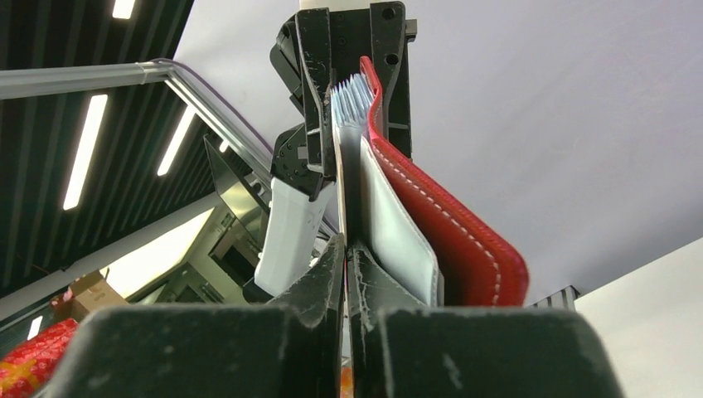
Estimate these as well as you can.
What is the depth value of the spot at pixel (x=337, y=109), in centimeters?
Roughly 14 centimeters from the viewpoint.

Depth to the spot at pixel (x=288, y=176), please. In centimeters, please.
I'd estimate 37 centimeters.

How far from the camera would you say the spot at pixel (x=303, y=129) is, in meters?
Somewhere near 0.34 meters.

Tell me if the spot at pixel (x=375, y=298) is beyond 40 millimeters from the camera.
Yes

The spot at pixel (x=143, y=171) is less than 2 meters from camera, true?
No

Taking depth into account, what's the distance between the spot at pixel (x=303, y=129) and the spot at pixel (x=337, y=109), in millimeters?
roughly 207 millimeters

